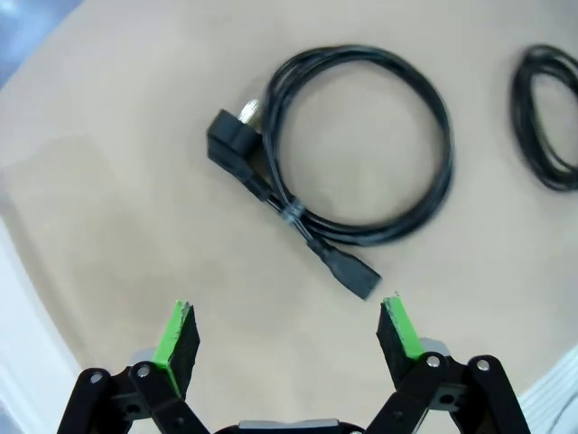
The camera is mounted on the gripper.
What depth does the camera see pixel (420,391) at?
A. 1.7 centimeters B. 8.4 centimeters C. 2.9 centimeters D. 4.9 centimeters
B
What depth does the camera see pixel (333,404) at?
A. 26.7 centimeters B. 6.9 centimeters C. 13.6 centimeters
A
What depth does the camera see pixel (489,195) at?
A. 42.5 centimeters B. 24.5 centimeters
B
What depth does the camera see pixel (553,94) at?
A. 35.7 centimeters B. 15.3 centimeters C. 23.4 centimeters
C
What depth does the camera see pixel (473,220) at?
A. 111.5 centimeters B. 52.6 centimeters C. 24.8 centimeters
C
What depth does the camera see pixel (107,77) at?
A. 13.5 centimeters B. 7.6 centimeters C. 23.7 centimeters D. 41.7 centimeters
C
